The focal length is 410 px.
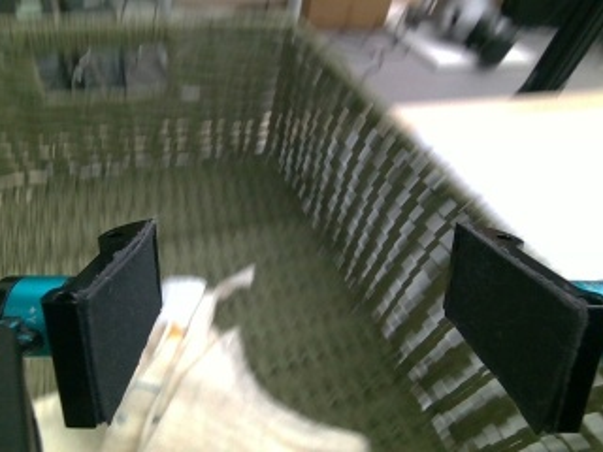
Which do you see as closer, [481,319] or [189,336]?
[481,319]

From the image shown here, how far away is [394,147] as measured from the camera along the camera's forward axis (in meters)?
0.21

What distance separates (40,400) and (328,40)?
2.37 m

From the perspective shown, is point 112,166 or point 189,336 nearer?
point 189,336

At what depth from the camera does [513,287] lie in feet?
0.27

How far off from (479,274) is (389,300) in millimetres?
150

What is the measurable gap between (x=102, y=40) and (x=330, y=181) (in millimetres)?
169

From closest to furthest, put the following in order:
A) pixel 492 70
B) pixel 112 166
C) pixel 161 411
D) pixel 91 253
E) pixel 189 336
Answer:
pixel 161 411, pixel 189 336, pixel 91 253, pixel 112 166, pixel 492 70

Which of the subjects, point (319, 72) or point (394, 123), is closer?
point (394, 123)

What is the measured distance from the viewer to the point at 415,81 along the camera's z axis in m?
2.07

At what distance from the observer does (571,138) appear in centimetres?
49.8

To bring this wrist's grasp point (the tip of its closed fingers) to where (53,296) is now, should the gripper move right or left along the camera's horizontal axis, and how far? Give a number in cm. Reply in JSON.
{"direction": "left", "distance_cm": 3.9}

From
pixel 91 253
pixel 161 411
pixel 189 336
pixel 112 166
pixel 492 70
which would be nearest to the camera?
pixel 161 411

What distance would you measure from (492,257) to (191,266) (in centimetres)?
20.7

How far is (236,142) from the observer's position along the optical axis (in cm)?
33.3

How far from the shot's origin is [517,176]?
0.42m

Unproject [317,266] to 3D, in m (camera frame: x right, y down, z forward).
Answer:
(0.010, 0.028, 0.281)

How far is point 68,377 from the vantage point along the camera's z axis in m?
0.07

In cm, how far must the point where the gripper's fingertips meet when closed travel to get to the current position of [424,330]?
13.0

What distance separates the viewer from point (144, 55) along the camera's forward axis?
10.16 inches

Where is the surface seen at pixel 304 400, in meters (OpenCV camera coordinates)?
(0.001, 0.093, 0.218)

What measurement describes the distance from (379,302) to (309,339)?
47 millimetres

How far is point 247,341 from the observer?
234mm

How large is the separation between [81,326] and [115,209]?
0.24 meters

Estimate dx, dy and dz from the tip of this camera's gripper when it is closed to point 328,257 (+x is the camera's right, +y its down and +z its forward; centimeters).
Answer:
(1.9, 1.4, 17.5)

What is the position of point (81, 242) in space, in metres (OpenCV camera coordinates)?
(-0.146, 0.011, 0.259)

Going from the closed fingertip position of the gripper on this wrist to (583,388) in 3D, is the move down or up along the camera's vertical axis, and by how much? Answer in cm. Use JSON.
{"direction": "down", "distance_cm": 1.9}
